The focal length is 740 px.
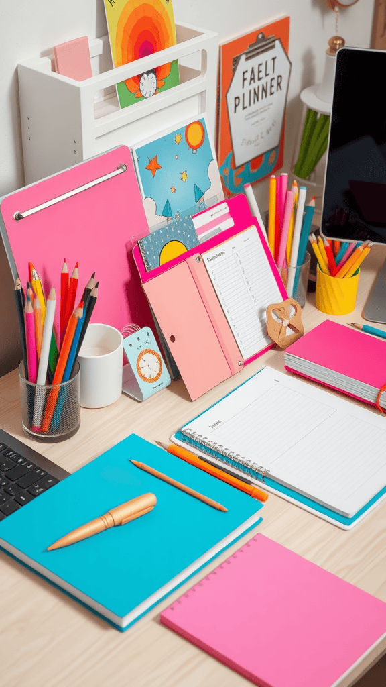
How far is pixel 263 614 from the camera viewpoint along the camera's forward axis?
74 cm

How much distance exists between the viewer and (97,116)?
3.34ft

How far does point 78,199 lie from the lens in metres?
0.98

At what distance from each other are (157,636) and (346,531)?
256 mm

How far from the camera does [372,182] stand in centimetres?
120

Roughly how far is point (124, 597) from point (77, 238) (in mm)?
476

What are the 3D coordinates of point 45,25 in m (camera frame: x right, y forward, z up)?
(-0.19, 0.97, 0.41)

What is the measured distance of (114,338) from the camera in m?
1.02

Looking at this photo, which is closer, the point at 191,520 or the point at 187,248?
the point at 191,520

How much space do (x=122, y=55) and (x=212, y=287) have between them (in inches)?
13.6

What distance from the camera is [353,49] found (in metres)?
1.10

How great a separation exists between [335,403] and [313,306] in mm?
276

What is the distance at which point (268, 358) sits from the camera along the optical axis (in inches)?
44.8

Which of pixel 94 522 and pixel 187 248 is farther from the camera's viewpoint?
pixel 187 248

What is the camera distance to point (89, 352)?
1.02m

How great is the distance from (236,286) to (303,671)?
59cm

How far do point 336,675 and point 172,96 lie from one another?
78cm

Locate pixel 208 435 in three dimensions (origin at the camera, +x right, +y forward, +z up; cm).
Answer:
(2, 96, -12)

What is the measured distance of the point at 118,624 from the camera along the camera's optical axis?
72cm

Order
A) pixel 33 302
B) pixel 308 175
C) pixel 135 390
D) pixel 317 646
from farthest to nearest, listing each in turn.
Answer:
pixel 308 175 → pixel 135 390 → pixel 33 302 → pixel 317 646

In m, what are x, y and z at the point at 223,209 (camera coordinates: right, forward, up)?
(0.05, 1.15, 0.21)

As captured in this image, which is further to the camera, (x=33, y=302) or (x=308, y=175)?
(x=308, y=175)

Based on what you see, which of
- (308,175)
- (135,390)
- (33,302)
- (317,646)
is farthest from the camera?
(308,175)
